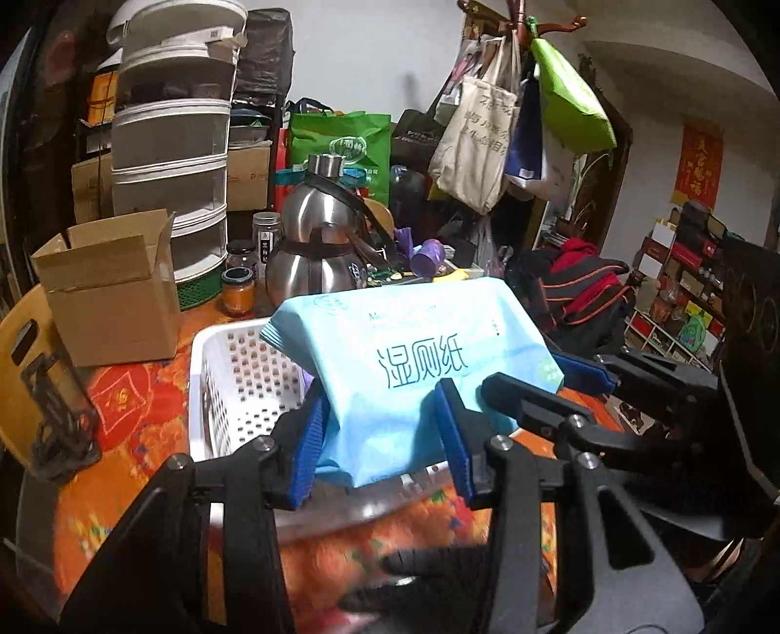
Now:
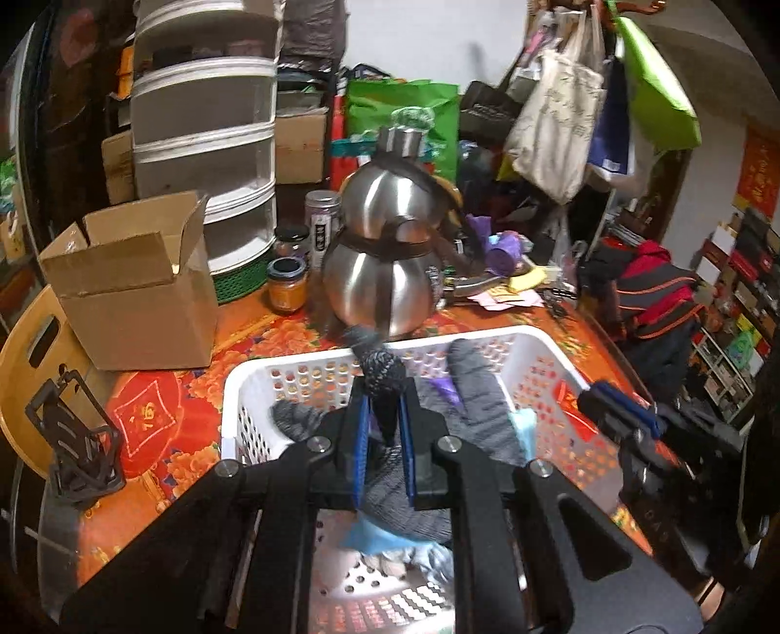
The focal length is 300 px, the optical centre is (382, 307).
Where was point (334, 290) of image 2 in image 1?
[276, 288]
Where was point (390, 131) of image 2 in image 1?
[317, 157]
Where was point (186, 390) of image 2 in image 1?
[155, 377]
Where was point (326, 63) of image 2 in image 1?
[272, 98]
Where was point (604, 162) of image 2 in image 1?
[520, 171]
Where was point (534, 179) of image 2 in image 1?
[457, 194]
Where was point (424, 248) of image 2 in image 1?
[346, 248]
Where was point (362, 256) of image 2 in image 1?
[297, 258]
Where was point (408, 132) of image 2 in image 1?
[331, 157]
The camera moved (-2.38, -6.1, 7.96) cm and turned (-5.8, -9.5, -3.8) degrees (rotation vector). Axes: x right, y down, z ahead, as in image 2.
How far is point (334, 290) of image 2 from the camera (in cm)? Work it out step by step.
In image 1: (276, 288)
Lens distortion: small
Without the rotation = (276, 288) rotated by (5.8, 9.5, 3.8) degrees = (331, 253)
Shift in y = 253 - 290 = -37 px
Pixels from centre = 253 - 307 = -54 px
Depth = (focal length · move down - pixels from centre · move ahead) / shift = (300 · (-6.1) - (-54) · 7.96) / (-37) = (-1830 - (-429.84)) / (-37) = -1400.16 / (-37) = 37.8 cm
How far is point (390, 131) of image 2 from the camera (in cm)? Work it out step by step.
In image 1: (317, 157)
Lens distortion: too large to triangulate
Depth by eye ≈ 28.6 cm
